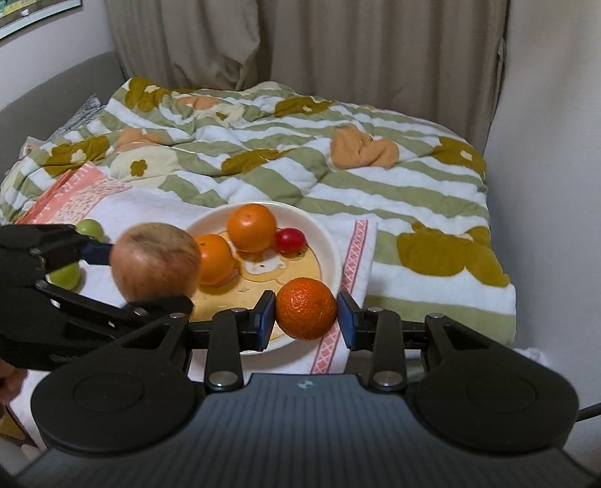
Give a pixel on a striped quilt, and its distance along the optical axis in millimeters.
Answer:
(301, 150), 777 millimeters

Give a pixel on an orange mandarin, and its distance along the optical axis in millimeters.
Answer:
(306,314), 128 millimeters

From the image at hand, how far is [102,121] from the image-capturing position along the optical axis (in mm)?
985

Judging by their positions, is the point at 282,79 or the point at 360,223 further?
the point at 282,79

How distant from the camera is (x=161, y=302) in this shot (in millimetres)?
157

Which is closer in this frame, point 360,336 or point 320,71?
point 360,336

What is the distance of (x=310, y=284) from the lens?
0.455 feet

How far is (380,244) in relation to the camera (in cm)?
51.5

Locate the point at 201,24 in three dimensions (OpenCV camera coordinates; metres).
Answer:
(-0.515, -1.044, 1.060)

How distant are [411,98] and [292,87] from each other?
606 millimetres

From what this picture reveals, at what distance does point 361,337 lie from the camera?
98mm

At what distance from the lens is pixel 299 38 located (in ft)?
3.64

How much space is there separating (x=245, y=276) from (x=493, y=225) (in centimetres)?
98.9

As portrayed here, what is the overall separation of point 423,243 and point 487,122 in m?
0.92

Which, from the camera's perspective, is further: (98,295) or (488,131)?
(488,131)

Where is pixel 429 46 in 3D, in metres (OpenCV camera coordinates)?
(0.558, -0.821, 0.951)

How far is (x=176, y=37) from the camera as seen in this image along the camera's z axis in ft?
3.68

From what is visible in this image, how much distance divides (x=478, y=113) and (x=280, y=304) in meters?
1.33

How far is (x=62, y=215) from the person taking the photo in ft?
1.32
